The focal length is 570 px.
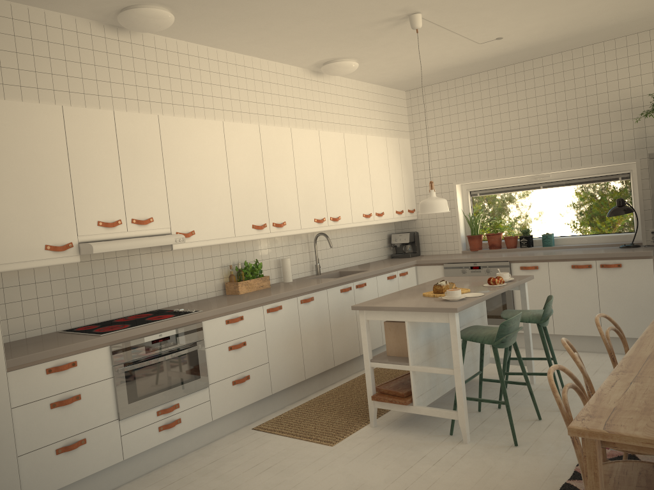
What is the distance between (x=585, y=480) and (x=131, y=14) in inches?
133

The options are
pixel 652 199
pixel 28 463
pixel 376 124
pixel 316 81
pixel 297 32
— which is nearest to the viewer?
pixel 28 463

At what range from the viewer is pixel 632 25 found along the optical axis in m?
4.98

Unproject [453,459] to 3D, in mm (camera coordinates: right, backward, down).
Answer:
(745, -3330, 1284)

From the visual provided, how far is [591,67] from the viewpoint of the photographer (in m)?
5.49

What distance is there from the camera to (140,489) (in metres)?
3.35

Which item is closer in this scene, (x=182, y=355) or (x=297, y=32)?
(x=182, y=355)

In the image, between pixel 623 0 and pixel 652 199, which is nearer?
pixel 623 0

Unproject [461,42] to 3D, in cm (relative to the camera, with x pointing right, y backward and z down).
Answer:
(118, -495, -174)

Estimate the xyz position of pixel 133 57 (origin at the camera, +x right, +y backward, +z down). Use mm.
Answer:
(-1314, -3853, -1247)

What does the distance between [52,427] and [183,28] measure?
2.68m

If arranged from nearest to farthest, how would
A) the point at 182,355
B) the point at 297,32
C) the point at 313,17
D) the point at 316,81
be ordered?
1. the point at 182,355
2. the point at 313,17
3. the point at 297,32
4. the point at 316,81

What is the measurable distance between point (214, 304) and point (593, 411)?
114 inches

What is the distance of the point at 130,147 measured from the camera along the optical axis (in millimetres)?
3786

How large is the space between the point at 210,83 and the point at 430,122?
3.05 metres

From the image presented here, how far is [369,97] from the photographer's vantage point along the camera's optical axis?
6125 millimetres

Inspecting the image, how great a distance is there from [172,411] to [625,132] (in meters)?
4.70

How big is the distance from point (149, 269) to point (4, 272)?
39.8 inches

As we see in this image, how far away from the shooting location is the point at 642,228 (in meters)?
5.34

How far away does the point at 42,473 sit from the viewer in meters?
3.01

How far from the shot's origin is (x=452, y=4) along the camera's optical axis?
3.99m

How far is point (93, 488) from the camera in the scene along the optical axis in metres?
3.28

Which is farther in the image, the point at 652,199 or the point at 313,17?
the point at 652,199
